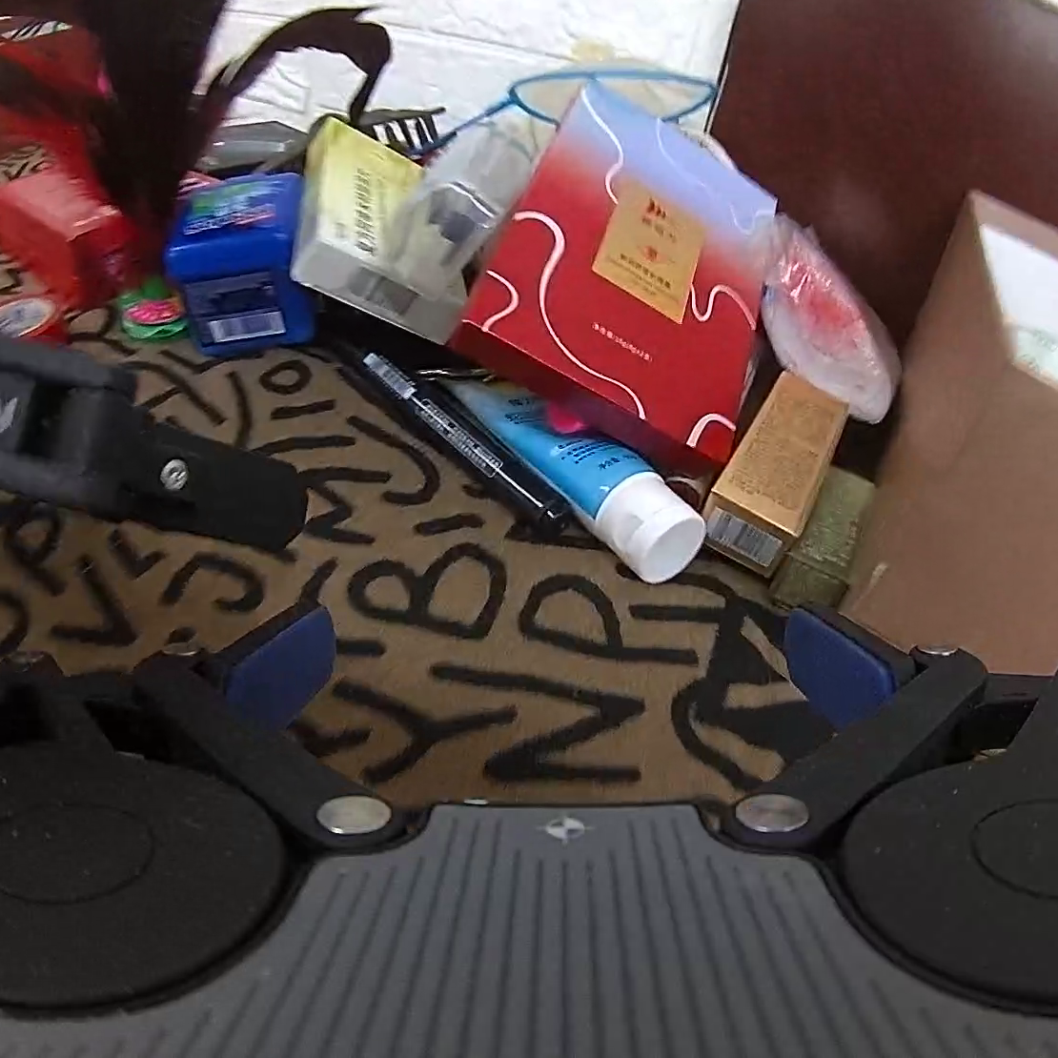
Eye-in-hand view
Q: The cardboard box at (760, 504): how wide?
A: 0.030 m.
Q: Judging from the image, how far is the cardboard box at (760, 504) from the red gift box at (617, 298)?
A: 0.081 m.
